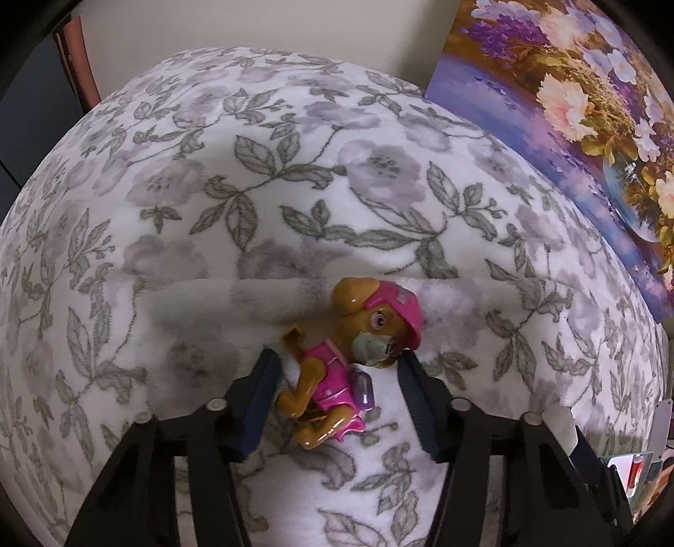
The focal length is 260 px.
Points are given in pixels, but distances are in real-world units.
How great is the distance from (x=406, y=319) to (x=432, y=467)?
8.9 centimetres

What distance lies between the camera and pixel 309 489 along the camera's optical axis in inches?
3.94

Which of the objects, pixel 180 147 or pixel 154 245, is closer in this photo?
pixel 154 245

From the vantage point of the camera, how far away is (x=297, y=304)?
12.4cm

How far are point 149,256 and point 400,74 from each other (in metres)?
0.349

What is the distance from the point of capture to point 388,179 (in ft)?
0.555

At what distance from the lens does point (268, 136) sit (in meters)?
0.175

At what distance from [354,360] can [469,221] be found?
0.439 feet

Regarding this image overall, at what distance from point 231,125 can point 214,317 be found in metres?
0.169

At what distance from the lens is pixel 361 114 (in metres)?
0.197

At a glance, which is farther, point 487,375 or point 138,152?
point 138,152

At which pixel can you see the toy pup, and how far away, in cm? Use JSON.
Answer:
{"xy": [337, 366], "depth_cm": 10.2}

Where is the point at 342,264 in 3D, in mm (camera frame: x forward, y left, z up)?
(143, -4, 13)

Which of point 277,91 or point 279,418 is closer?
point 279,418

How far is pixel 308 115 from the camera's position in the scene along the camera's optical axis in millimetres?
189

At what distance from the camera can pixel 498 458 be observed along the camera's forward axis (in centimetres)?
11.1

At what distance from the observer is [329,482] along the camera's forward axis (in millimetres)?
102

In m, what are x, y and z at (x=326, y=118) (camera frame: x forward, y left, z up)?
(0.190, 0.008, 0.149)

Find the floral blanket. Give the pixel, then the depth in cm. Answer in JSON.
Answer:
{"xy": [295, 168], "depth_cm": 16.5}
